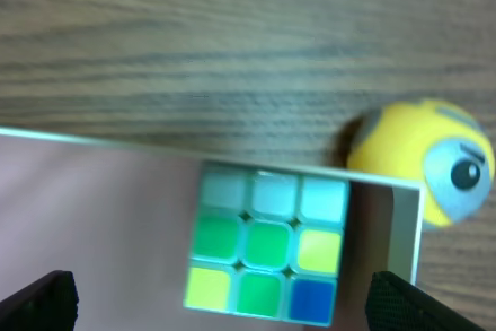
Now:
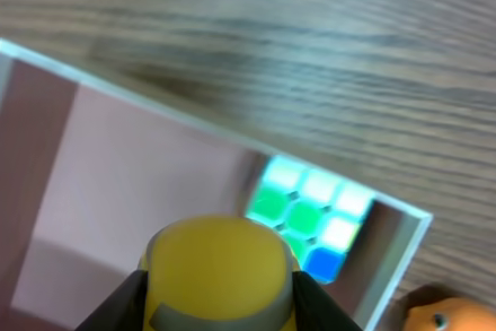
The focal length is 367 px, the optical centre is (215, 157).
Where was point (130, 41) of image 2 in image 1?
[23, 99]
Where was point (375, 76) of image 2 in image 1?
[320, 93]
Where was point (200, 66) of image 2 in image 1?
[111, 115]
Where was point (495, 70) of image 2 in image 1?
[451, 65]
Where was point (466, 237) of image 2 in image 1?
[475, 267]
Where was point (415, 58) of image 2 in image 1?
[359, 65]
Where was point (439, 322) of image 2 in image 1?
out of view
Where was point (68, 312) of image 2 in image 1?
out of view
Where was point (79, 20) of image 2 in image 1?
out of view
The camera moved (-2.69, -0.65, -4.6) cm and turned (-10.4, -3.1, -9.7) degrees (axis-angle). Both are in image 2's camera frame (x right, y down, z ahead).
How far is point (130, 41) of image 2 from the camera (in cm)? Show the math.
In image 1: (23, 99)
Lens distortion: small
Without the rotation = (23, 99) rotated by (10.4, 3.1, 9.7) degrees = (56, -1)
Shift in x = 56 - 130 = -74 px
Pixels from centre = 56 - 215 = -159 px
Depth = (focal length * move right - pixels from centre * move ahead) / shift = (367 * (-2.69) - (-159) * (-4.6)) / (-74) = (-987.23 - 731.4) / (-74) = -1718.63 / (-74) = 23.2 cm
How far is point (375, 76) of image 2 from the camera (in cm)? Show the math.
In image 1: (320, 93)
Lens distortion: small
Without the rotation = (320, 93) rotated by (10.4, 3.1, 9.7) degrees = (363, 42)
Shift in y = 42 - 76 = -34 px
Pixels from centre = 42 - 157 = -115 px
Depth = (focal length * move down - pixels from centre * move ahead) / shift = (367 * (-0.65) - (-115) * (-4.6)) / (-34) = (-238.55 - 529) / (-34) = -767.55 / (-34) = 22.6 cm
